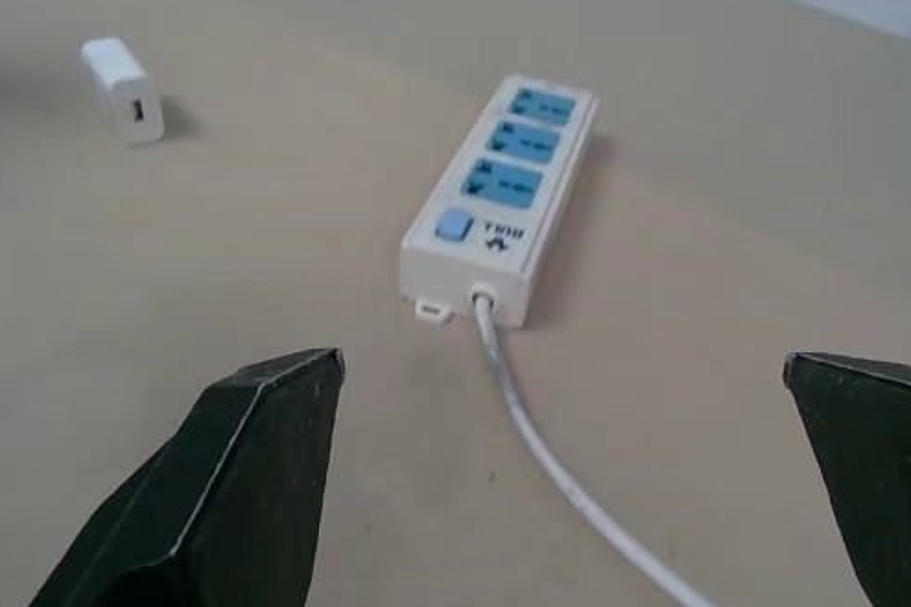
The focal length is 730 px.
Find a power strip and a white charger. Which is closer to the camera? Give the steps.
Power strip: at (478, 237), depth ≈ 30.8 cm
White charger: at (126, 93), depth ≈ 35.9 cm
Comparison: 30.8 < 35.9
Closer: power strip
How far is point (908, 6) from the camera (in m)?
0.619
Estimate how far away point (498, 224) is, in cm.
31.5
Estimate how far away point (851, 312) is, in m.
0.363
